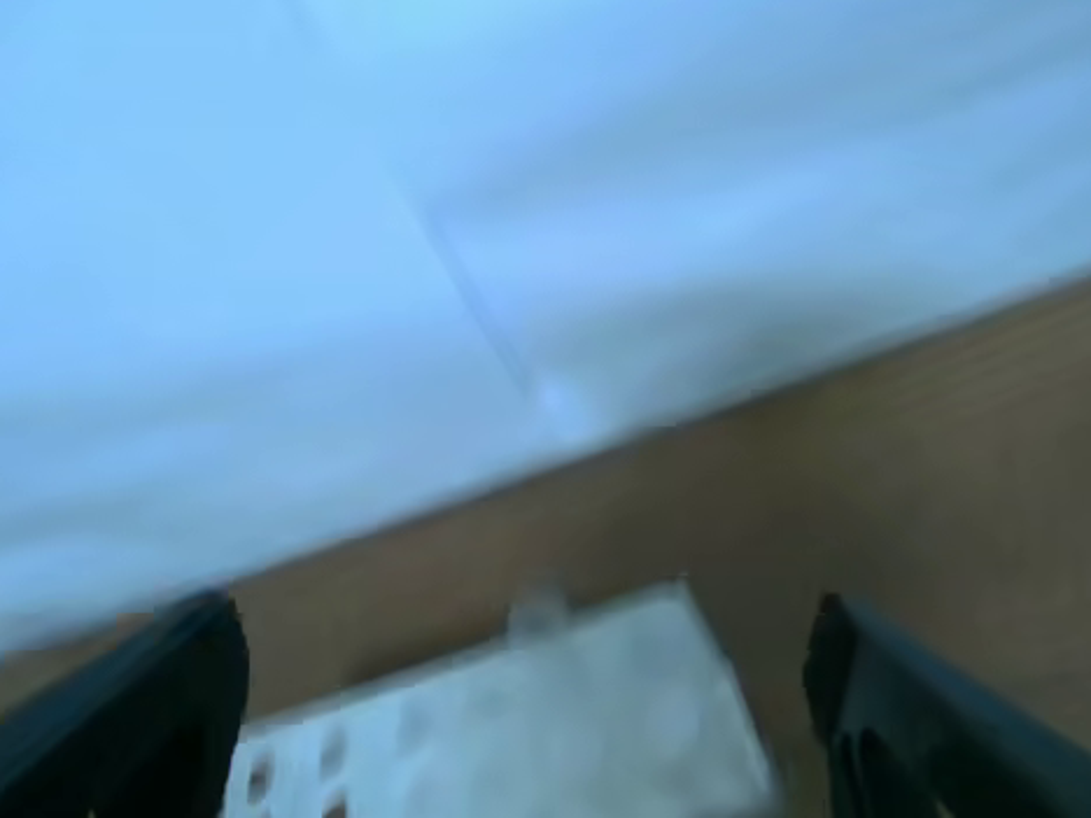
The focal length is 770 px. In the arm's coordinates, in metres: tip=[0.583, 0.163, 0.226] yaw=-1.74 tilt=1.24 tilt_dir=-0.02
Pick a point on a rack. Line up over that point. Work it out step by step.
Rack: pixel (551, 714)
Spot straight below the gripper: below the image
Offset right in the image ≈ -0.054 m
Offset up in the image ≈ 0.044 m
Image right, in the arm's axes = (cos(yaw), sin(yaw)) = (cos(-1.74), sin(-1.74)) = (-0.168, -0.986)
Image up, in the arm's axes = (-sin(yaw), cos(yaw)) = (0.986, -0.168)
Move = offset right × image right + offset up × image up = -0.054 × (-0.168, -0.986) + 0.044 × (0.986, -0.168) = (0.052, 0.046) m
Target = tip + move = (0.583, 0.163) + (0.052, 0.046) = (0.635, 0.209) m
Length of the move = √(0.052² + 0.046²) = 0.069 m
Lined up before moving (within 0.02 m)? 0.069 ≥ 0.02, so no
